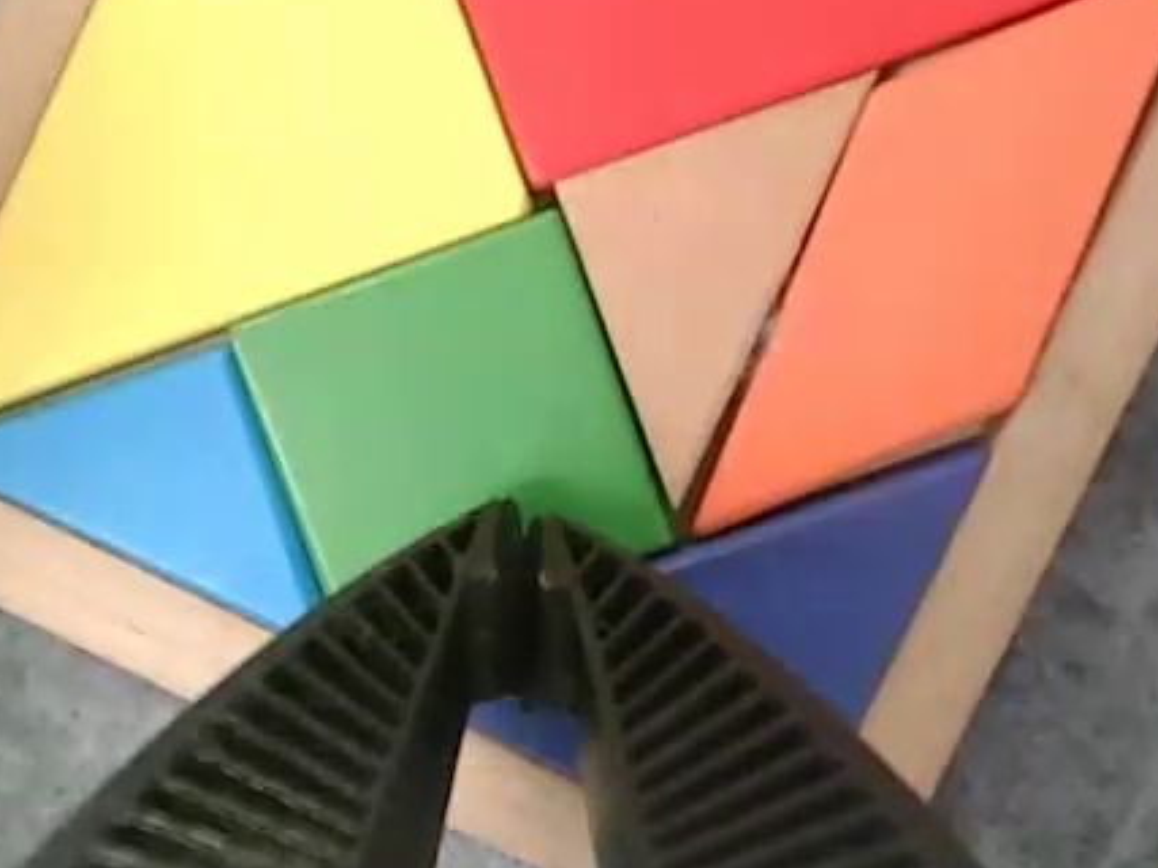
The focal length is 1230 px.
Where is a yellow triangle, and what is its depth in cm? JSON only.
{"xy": [267, 109], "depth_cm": 12.8}
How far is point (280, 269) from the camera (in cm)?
12.8
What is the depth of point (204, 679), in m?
0.130
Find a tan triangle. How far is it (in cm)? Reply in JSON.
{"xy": [684, 288], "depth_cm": 12.5}
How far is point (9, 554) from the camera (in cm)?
13.0
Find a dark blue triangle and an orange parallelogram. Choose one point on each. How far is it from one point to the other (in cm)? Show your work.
Dark blue triangle: pixel (836, 573), depth ≈ 12.6 cm
Orange parallelogram: pixel (942, 245), depth ≈ 12.3 cm
Gap across the image ≈ 3.5 cm
Depth gap = 12.6 - 12.3 = 0.3 cm
Total distance = √(gap across the image² + depth gap²) = √(3.5² + 0.3²) = 3.5 cm
